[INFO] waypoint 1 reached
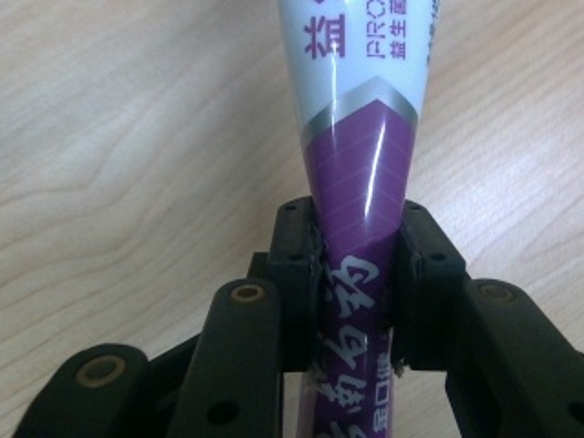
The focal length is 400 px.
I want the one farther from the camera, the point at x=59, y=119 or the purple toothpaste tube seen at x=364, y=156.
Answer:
the point at x=59, y=119
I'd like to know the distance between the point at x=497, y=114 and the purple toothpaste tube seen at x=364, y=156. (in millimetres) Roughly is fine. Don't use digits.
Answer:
one hundred millimetres
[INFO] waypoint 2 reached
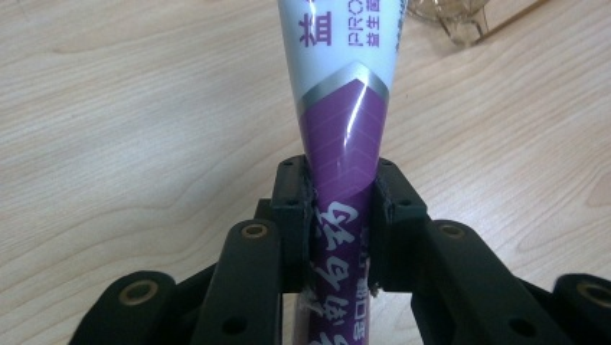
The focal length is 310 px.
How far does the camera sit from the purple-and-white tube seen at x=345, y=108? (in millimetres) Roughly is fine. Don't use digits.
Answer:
eighty millimetres
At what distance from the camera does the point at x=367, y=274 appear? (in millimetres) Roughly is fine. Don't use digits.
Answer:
ninety-two millimetres
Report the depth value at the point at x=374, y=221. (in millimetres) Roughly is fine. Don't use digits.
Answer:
eighty-seven millimetres
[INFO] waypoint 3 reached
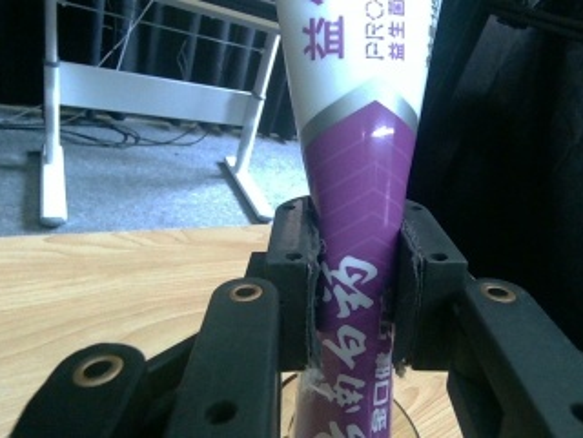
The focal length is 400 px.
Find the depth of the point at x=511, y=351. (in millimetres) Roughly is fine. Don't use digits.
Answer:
fifty-seven millimetres
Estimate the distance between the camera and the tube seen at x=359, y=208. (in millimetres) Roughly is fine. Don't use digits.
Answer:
eighty-five millimetres
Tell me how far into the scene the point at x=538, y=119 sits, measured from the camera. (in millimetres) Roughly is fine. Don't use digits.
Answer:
one thousand one hundred fifty-five millimetres
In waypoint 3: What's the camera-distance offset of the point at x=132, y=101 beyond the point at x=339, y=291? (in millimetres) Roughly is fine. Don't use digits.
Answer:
one thousand four hundred fifteen millimetres
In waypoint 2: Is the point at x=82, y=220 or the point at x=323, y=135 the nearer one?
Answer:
the point at x=323, y=135
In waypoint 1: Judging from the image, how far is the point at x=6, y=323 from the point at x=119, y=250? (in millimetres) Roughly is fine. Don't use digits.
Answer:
fifty millimetres
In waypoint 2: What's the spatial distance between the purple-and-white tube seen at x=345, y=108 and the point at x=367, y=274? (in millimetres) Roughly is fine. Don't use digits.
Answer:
forty-nine millimetres
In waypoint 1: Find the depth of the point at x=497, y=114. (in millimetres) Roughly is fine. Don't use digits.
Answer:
one hundred fifty millimetres
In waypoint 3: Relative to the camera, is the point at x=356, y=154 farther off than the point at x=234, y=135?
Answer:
no
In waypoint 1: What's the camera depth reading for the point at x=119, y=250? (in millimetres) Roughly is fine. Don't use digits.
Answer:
one hundred fifty millimetres
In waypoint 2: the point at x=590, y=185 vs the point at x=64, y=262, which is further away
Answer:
the point at x=590, y=185
